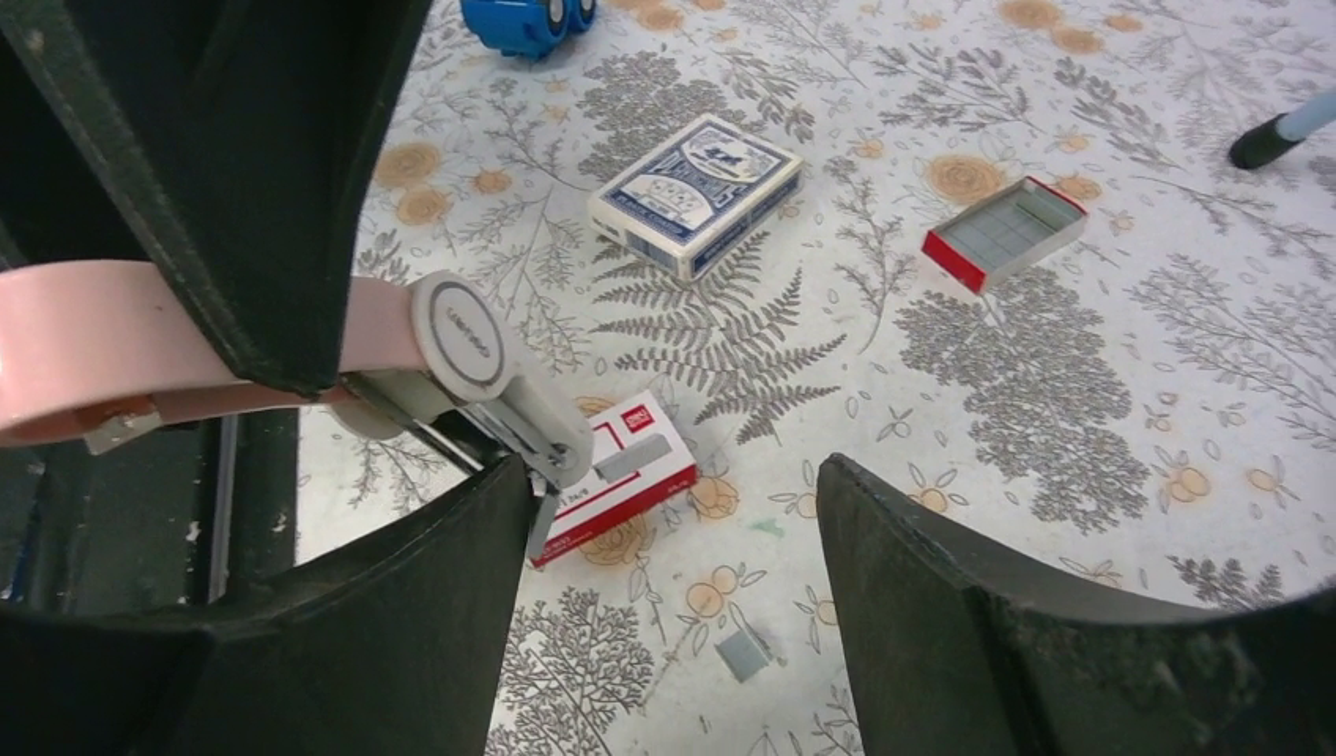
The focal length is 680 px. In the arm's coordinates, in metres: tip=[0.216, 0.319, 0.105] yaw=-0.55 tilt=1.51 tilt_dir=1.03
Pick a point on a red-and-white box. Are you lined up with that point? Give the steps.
Red-and-white box: pixel (615, 473)
Where the gripper would land if it went straight down: (690, 616)
Error right in the image ≈ -0.026 m
Error up in the image ≈ 0.048 m
Image right, in the arm's axes = (cos(yaw), sin(yaw)) = (cos(-0.55), sin(-0.55)) = (0.853, -0.523)
Image up, in the arm's axes = (-sin(yaw), cos(yaw)) = (0.523, 0.853)
Move = error right × image right + error up × image up = -0.026 × (0.853, -0.523) + 0.048 × (0.523, 0.853) = (0.003, 0.055) m
Target = tip + move = (0.216, 0.319) + (0.003, 0.055) = (0.219, 0.374) m
Length of the move = √(0.003² + 0.055²) = 0.055 m
Lined up (within 0.02 m)? 0.055 ≥ 0.02, so no
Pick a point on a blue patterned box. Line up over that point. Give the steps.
Blue patterned box: pixel (693, 192)
Where the gripper would land if it went straight down: (690, 616)
Error right in the image ≈ 0.004 m
Error up in the image ≈ 0.194 m
Image right, in the arm's axes = (cos(yaw), sin(yaw)) = (cos(-0.55), sin(-0.55)) = (0.853, -0.523)
Image up, in the arm's axes = (-sin(yaw), cos(yaw)) = (0.523, 0.853)
Move = error right × image right + error up × image up = 0.004 × (0.853, -0.523) + 0.194 × (0.523, 0.853) = (0.105, 0.163) m
Target = tip + move = (0.216, 0.319) + (0.105, 0.163) = (0.321, 0.482) m
Length of the move = √(0.105² + 0.163²) = 0.194 m
Lined up already (within 0.02 m)? 0.194 ≥ 0.02, so no
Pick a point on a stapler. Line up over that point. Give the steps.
Stapler: pixel (111, 347)
Where the gripper would land if it went straight down: (690, 616)
Error right in the image ≈ -0.055 m
Error up in the image ≈ -0.028 m (as if seen from straight overhead; perspective puts the point's pixel above the landing spot)
Image right, in the arm's axes = (cos(yaw), sin(yaw)) = (cos(-0.55), sin(-0.55)) = (0.853, -0.523)
Image up, in the arm's axes = (-sin(yaw), cos(yaw)) = (0.523, 0.853)
Move = error right × image right + error up × image up = -0.055 × (0.853, -0.523) + (-0.028) × (0.523, 0.853) = (-0.062, 0.005) m
Target = tip + move = (0.216, 0.319) + (-0.062, 0.005) = (0.154, 0.324) m
Length of the move = √((-0.062)² + 0.005²) = 0.062 m
Lined up already (within 0.02 m)? 0.062 ≥ 0.02, so no
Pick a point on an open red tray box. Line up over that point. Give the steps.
Open red tray box: pixel (1004, 233)
Where the gripper would land if it went straight down: (690, 616)
Error right in the image ≈ 0.149 m
Error up in the image ≈ 0.171 m
Image right, in the arm's axes = (cos(yaw), sin(yaw)) = (cos(-0.55), sin(-0.55)) = (0.853, -0.523)
Image up, in the arm's axes = (-sin(yaw), cos(yaw)) = (0.523, 0.853)
Move = error right × image right + error up × image up = 0.149 × (0.853, -0.523) + 0.171 × (0.523, 0.853) = (0.217, 0.068) m
Target = tip + move = (0.216, 0.319) + (0.217, 0.068) = (0.433, 0.387) m
Length of the move = √(0.217² + 0.068²) = 0.227 m
Lined up already (within 0.02 m)? 0.227 ≥ 0.02, so no
